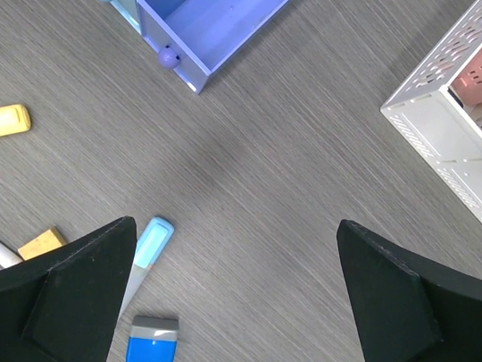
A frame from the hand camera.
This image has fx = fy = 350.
In the approach direction, what's the distance between the fingertips and the small beige block?
a. 0.047 metres
b. 0.030 metres
c. 0.073 metres
d. 0.113 metres
c. 0.073 metres

sideways move needed to align with the small beige block?
a. 0.164 metres right
b. 0.164 metres left
b. 0.164 metres left

